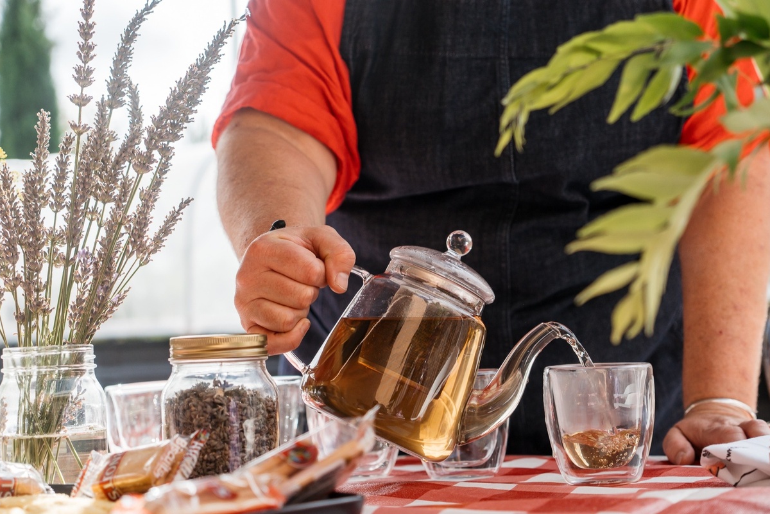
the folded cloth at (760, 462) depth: 0.98 m
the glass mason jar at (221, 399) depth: 0.96 m
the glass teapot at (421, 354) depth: 0.99 m
